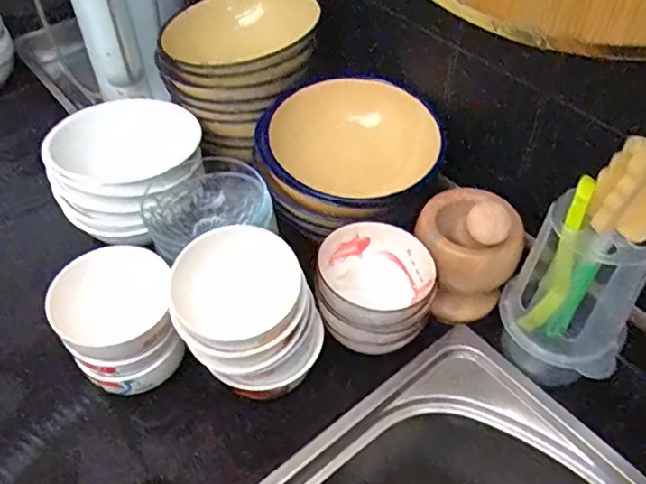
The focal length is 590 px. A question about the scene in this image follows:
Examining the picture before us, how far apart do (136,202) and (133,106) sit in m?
0.170

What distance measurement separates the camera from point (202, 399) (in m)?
0.643

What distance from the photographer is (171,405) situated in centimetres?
63.1

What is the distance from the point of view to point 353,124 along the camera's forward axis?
66.3 cm

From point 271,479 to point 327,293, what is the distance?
6.65 inches

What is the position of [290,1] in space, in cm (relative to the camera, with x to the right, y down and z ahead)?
(-3.9, -29.4, 72.1)

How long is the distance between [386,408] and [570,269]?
0.213 m

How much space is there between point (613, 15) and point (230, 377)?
0.388 metres

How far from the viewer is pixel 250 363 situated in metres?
0.488

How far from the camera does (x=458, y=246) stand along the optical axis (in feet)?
1.799

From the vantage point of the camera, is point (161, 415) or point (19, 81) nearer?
point (161, 415)

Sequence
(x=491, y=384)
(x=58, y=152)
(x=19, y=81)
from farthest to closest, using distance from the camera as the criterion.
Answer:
(x=19, y=81), (x=58, y=152), (x=491, y=384)

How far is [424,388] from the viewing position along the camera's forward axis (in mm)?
583

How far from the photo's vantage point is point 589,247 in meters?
0.474

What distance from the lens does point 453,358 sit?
59.4 centimetres

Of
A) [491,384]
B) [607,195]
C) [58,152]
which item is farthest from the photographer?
[58,152]

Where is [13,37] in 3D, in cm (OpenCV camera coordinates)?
(-49.4, -32.6, 93.8)

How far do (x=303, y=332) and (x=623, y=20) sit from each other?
32.6cm

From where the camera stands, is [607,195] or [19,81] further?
[19,81]

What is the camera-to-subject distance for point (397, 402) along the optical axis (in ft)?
1.863

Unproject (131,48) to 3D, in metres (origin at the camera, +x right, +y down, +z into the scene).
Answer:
(-0.265, -0.267, 0.813)

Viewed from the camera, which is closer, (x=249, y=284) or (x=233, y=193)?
(x=249, y=284)

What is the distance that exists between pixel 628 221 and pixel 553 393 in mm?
218
